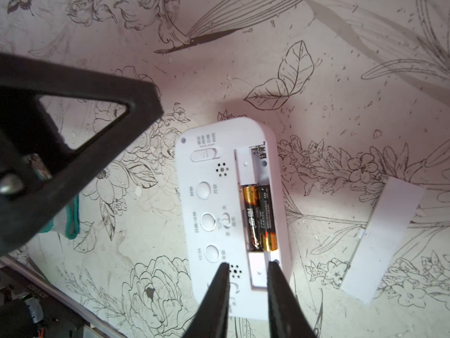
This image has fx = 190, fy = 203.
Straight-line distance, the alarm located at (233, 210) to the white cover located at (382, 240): 11.7 centimeters.
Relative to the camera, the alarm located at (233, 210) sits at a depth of 13.8 centimeters.
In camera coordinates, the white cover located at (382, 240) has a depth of 14.7 centimeters.
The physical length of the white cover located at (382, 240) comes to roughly 9.6 centimeters.
